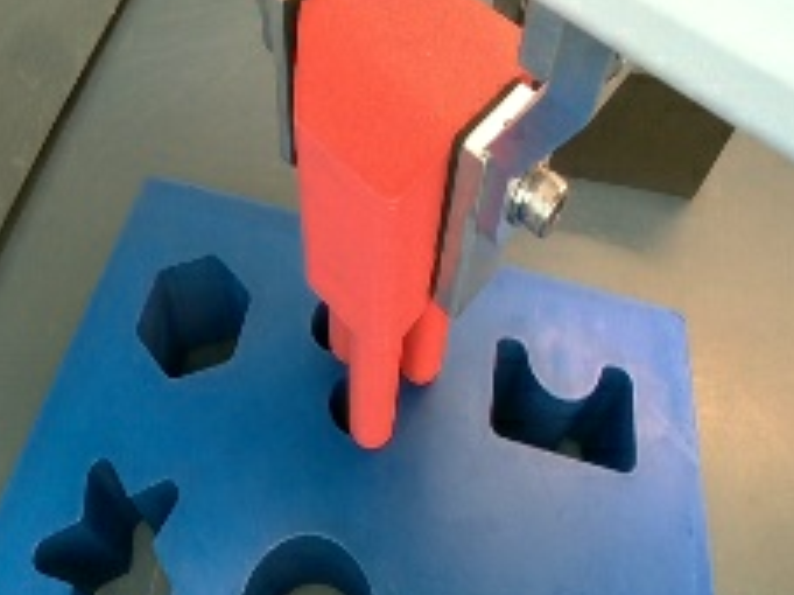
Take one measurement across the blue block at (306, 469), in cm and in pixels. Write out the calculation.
Physical span ≈ 23.0 cm
Edge pixels: (19, 469), (697, 469)
Apparent span = 697 - 19 = 678 px
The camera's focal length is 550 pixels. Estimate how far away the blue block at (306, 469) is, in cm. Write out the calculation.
Depth = focal length * physical span / apparent span = 550 * 23.0 / 678 = 18.7 cm
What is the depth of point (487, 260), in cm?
15.1
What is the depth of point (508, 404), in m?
0.223
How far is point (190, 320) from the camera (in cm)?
23.8
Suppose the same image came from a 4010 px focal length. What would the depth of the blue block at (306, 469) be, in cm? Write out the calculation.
Depth = focal length * physical span / apparent span = 4010 * 23.0 / 678 = 136.0 cm
